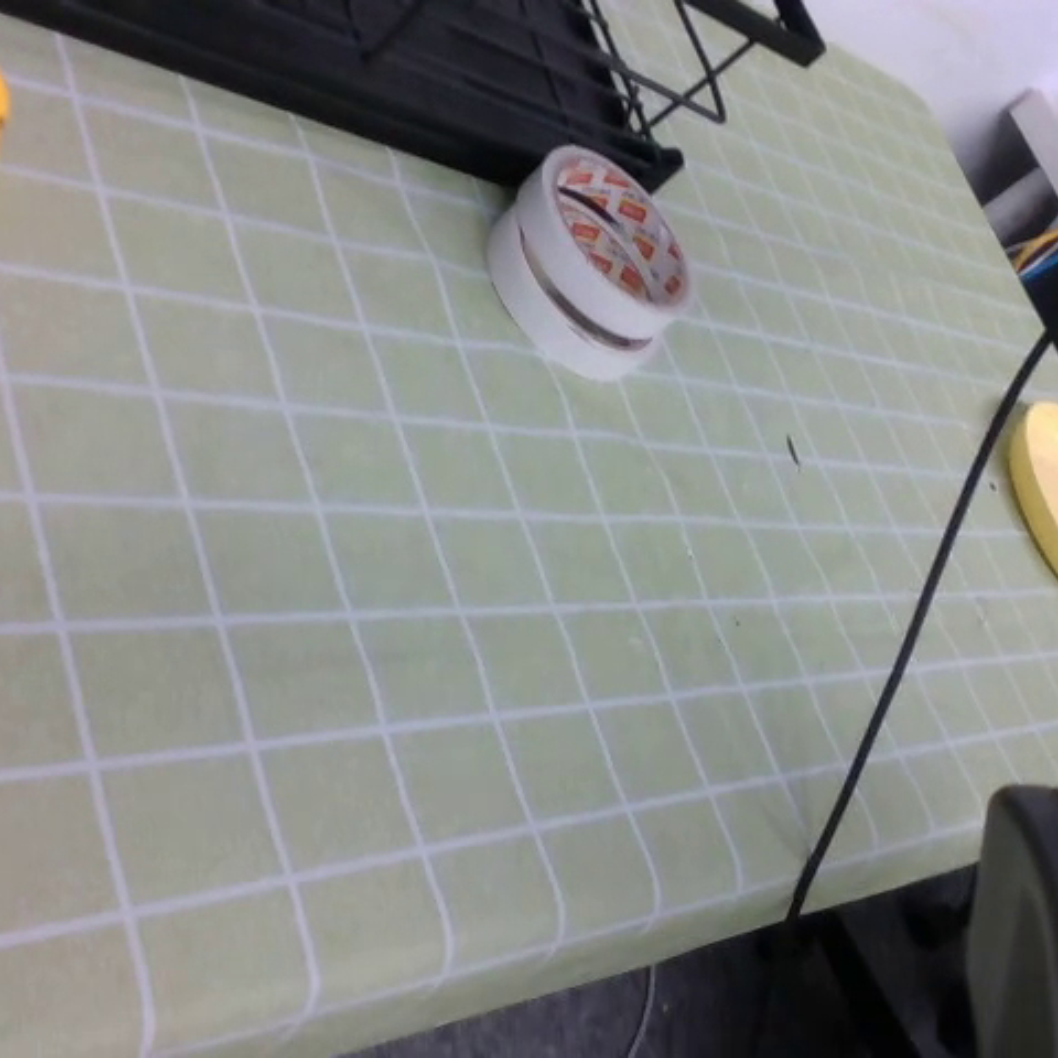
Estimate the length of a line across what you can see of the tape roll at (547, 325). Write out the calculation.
Actual span ≈ 8.4 cm
Opposite edges: (488, 244), (627, 372)
Span in the image = √((627 − 488)² + (372 − 244)²) = 189 px
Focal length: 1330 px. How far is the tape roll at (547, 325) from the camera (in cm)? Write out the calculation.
Depth = focal length × actual span ÷ span in the image = 1330 × 8.4 ÷ 189 = 59.1 cm
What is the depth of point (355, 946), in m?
0.372
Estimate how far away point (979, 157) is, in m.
1.378
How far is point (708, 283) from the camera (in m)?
0.724
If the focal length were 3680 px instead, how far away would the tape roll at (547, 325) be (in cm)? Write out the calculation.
Depth = focal length × actual span ÷ span in the image = 3680 × 8.4 ÷ 189 = 163.6 cm
